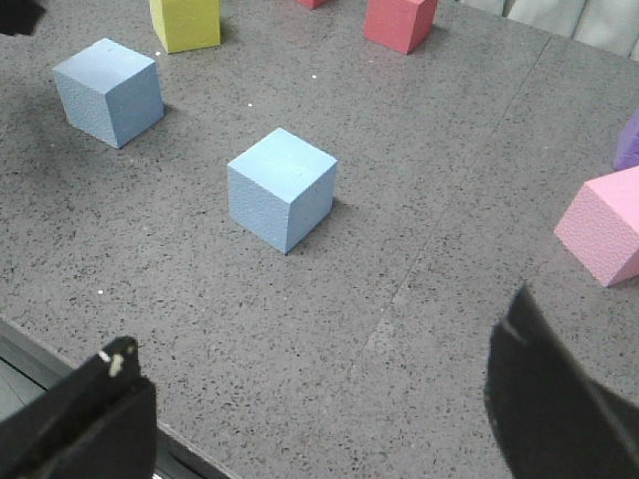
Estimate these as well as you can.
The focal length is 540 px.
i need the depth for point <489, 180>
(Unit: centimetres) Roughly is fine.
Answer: 49 cm
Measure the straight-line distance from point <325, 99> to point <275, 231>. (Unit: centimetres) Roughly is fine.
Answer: 20 cm
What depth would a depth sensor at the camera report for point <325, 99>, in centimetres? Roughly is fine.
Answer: 55 cm
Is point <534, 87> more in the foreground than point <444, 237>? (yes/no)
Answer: no
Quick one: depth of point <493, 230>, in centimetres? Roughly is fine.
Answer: 46 cm
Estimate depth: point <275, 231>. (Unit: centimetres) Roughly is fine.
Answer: 41 cm
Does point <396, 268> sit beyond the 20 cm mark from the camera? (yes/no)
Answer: yes
